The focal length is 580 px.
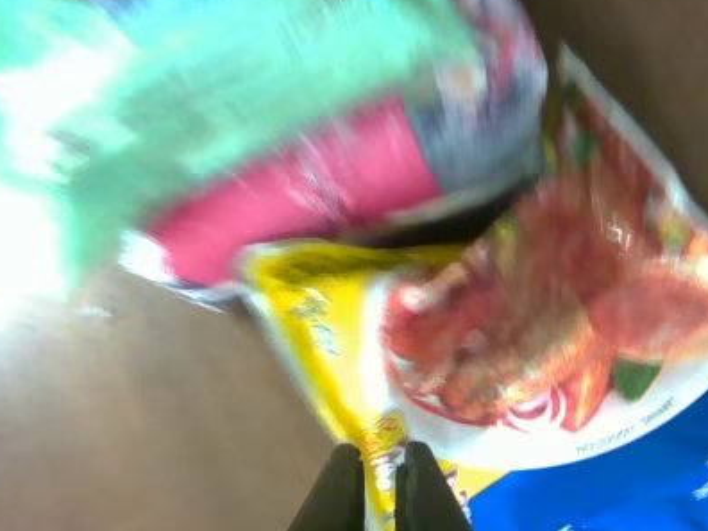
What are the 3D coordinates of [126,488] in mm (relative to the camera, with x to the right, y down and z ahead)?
(-75, 74, 193)

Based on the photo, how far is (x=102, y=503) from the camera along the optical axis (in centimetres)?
19.3

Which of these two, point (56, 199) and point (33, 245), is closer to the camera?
point (56, 199)

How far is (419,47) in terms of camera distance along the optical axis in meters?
0.133

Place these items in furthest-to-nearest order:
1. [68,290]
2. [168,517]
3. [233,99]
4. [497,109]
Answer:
[68,290] > [168,517] > [497,109] > [233,99]

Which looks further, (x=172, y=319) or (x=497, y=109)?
(x=172, y=319)

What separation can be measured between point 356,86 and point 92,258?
75 millimetres

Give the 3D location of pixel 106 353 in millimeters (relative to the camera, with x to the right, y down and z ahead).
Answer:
(-88, 31, 208)

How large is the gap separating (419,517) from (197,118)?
0.313 ft

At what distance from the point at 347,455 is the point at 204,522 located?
12.0 cm

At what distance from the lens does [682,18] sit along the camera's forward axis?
201 mm

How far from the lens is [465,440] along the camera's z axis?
0.158 metres

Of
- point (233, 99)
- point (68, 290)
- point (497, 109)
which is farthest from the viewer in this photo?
point (68, 290)

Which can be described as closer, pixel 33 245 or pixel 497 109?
pixel 497 109

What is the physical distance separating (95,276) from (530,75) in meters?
0.166

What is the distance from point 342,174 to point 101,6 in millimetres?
66

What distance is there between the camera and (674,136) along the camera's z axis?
0.190m

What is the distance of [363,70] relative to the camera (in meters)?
0.132

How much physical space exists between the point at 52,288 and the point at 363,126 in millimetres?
144

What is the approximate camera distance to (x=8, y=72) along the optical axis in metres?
0.130

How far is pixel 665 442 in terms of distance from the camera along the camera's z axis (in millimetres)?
148

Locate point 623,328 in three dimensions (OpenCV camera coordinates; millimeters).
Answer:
(75, 17, 159)

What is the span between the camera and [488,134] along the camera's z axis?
150 mm
